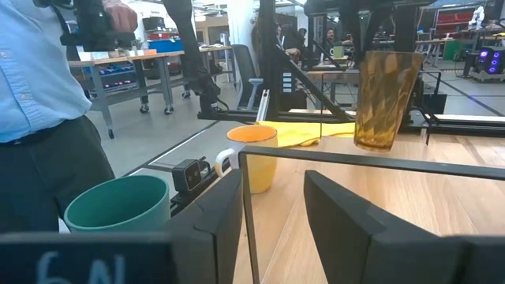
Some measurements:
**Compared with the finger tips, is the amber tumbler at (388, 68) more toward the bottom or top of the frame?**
top

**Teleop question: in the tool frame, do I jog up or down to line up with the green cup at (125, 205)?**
down

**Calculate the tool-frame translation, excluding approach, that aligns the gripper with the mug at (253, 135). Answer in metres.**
left 0.010 m; down 0.096 m

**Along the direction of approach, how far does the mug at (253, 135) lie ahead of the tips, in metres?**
about 0.345 m

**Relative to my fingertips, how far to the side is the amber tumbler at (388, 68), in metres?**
right 0.211 m

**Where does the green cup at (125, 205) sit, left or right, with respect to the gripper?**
left

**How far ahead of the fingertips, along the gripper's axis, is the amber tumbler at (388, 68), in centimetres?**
about 33.8 cm

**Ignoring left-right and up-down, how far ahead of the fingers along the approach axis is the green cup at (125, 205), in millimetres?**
about 135 mm

